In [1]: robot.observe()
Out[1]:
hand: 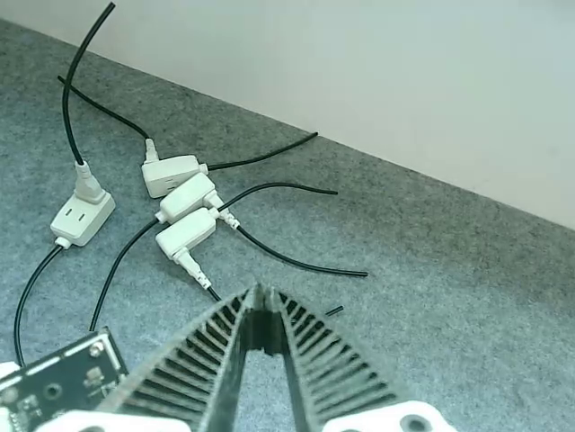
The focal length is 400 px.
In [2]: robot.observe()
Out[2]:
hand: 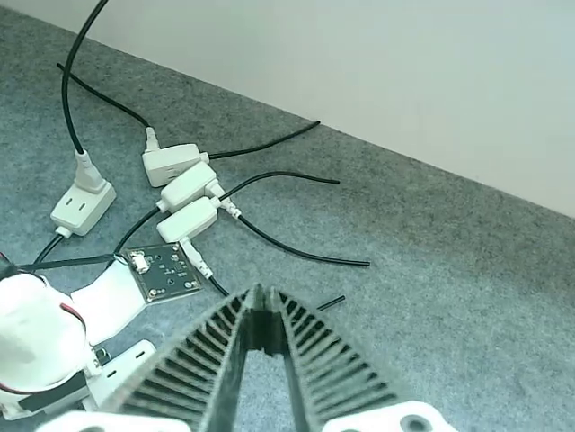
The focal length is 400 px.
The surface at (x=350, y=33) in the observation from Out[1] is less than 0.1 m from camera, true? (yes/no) No
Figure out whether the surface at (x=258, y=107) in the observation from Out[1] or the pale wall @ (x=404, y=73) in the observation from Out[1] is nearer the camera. The pale wall @ (x=404, y=73) in the observation from Out[1]
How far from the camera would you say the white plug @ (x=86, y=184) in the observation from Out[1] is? 0.330 m
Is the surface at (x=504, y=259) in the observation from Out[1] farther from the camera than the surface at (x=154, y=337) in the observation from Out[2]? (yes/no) Yes
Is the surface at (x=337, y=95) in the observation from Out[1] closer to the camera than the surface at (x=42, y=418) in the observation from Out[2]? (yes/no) No
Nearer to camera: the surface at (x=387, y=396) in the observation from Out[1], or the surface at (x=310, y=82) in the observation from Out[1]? The surface at (x=387, y=396) in the observation from Out[1]
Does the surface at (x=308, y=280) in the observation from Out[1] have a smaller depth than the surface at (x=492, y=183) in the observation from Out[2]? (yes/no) Yes
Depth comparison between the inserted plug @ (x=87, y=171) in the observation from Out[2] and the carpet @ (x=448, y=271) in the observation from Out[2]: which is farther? The carpet
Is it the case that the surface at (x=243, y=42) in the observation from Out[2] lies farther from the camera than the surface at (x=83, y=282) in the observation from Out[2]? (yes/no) Yes
